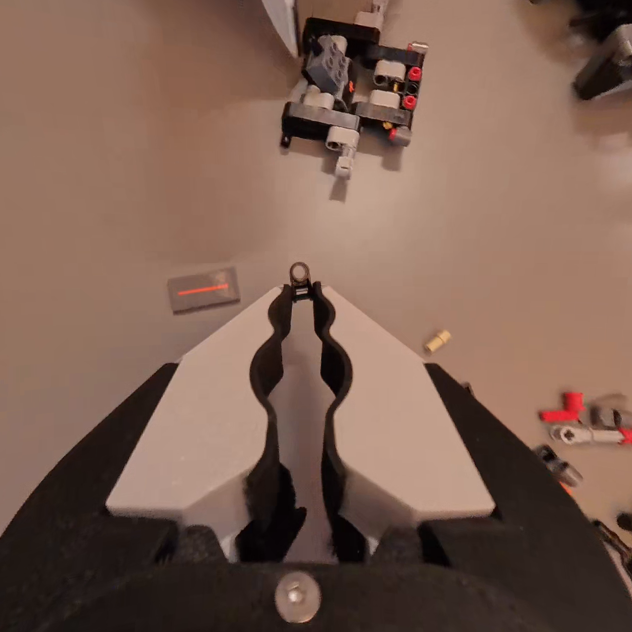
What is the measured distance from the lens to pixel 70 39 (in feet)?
0.698

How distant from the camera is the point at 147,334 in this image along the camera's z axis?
0.599ft

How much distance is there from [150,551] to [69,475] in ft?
0.073

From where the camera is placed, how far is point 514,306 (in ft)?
0.635

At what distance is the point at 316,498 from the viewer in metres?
0.171

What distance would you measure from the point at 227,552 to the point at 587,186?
0.238 metres

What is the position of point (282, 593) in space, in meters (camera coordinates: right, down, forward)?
(-0.004, 0.036, 0.049)

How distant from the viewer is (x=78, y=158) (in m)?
0.199

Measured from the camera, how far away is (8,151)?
7.79 inches

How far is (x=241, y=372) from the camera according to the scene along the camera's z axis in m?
0.090

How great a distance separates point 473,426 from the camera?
0.259 ft

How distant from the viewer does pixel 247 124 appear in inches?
8.17

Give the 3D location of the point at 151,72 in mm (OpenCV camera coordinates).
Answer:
(-89, -130, 211)

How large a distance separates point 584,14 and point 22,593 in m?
0.304

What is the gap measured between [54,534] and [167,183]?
177 millimetres

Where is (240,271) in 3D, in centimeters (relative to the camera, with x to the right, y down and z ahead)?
(-3.7, -2.1, 19.1)
